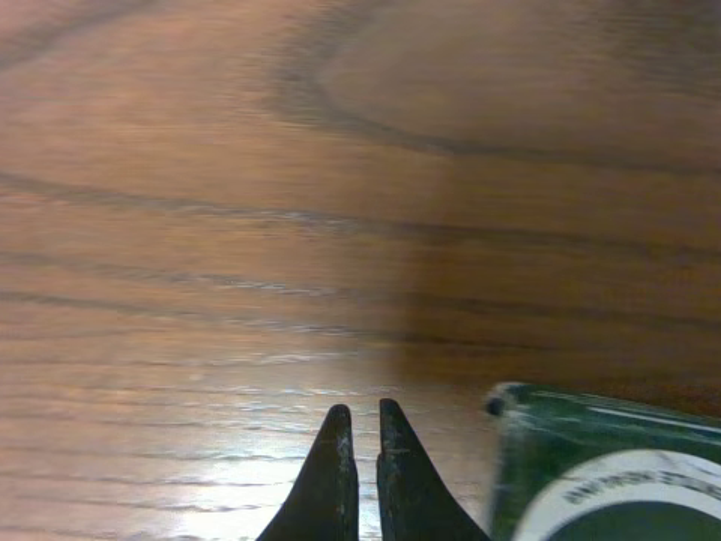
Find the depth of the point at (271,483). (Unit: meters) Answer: 0.131 meters, roughly.
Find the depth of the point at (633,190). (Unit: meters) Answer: 0.119 meters, roughly.
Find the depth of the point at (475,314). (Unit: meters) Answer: 0.124 meters, roughly.
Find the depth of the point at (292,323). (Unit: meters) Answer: 0.130 meters, roughly.
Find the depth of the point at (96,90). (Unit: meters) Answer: 0.138 meters, roughly.
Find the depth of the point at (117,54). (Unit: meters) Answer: 0.137 meters, roughly.
